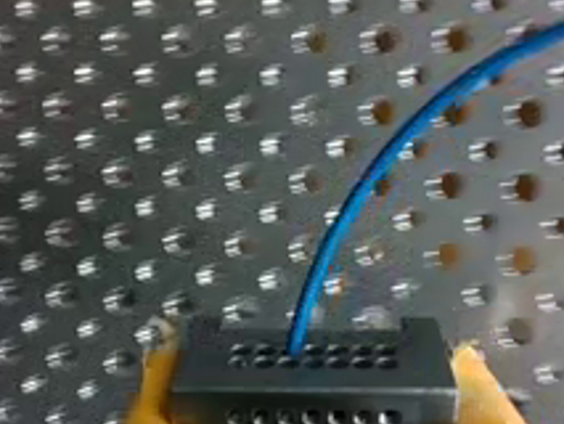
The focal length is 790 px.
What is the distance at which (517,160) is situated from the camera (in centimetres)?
21.7

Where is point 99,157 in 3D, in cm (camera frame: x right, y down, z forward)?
(-5.7, -1.7, 25.0)

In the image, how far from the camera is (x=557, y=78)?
0.215m

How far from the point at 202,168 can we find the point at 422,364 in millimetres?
135

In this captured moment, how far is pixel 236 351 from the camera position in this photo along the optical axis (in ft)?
0.408

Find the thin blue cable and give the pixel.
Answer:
(424, 125)

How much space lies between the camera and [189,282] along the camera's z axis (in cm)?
24.3

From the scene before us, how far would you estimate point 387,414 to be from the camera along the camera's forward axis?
4.53 inches

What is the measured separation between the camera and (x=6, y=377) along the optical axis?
261mm

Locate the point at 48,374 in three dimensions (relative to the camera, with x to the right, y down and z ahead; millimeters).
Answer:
(-75, 53, 257)

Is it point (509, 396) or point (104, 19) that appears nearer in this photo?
point (509, 396)

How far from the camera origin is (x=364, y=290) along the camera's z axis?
229 millimetres

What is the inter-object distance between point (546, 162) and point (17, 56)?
164 mm

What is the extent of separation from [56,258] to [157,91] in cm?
6.2

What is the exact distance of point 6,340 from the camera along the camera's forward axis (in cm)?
26.0

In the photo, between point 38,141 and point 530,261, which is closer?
point 530,261

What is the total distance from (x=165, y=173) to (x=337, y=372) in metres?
0.139

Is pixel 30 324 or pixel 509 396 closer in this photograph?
pixel 509 396

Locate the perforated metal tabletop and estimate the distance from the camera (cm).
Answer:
(1, 125), 25.9 cm
